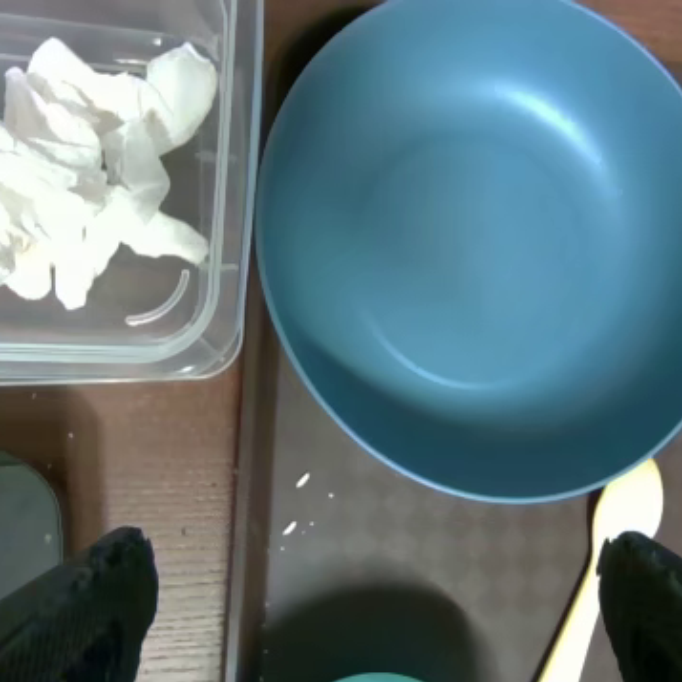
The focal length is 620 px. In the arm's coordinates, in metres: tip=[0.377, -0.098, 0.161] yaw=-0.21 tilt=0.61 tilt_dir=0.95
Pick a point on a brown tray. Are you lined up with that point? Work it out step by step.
Brown tray: pixel (404, 579)
Spot straight below the gripper: (266, 465)
Gap right in the image ≈ 0.060 m
Gap up in the image ≈ -0.050 m
Image right, in the arm's axes = (cos(yaw), sin(yaw)) = (cos(-0.21), sin(-0.21)) = (0.978, -0.208)
Image up, in the arm's axes = (-sin(yaw), cos(yaw)) = (0.208, 0.978)
Move = gap right × image right + gap up × image up = 0.060 × (0.978, -0.208) + (-0.050) × (0.208, 0.978) = (0.048, -0.061) m
Goal = tip + move = (0.377, -0.098) + (0.048, -0.061) = (0.425, -0.159) m
Distance to move = √(0.048² + (-0.061)²) = 0.078 m
Lined up (within 0.02 m)? 0.078 ≥ 0.02, so no
